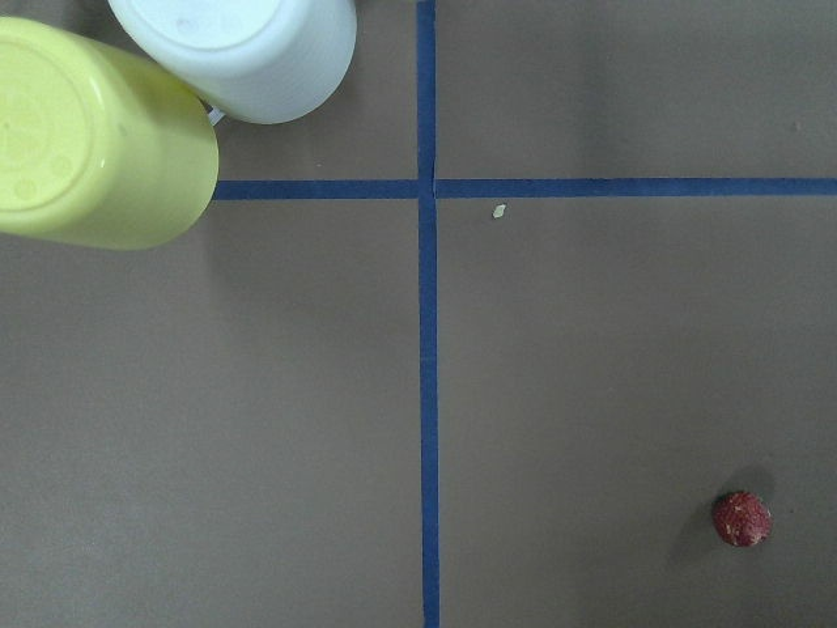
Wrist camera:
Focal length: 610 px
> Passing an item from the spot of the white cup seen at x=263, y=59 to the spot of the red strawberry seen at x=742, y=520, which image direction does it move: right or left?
right
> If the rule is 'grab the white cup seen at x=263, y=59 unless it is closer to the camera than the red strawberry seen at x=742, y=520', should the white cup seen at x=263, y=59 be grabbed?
no
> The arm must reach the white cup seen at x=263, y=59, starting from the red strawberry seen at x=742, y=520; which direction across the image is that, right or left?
left
